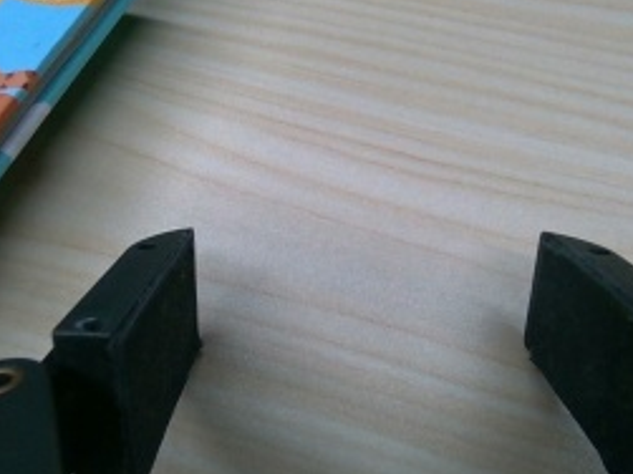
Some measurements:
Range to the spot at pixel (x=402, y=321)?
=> 10.8 centimeters
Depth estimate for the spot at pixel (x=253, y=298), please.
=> 11.0 centimeters
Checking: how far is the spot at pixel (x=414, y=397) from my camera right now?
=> 10.1 centimeters
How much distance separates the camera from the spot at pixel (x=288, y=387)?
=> 10.2 centimeters
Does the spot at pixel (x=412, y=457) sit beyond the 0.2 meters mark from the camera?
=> no
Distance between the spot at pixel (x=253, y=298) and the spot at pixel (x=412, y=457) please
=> 4.2 centimeters
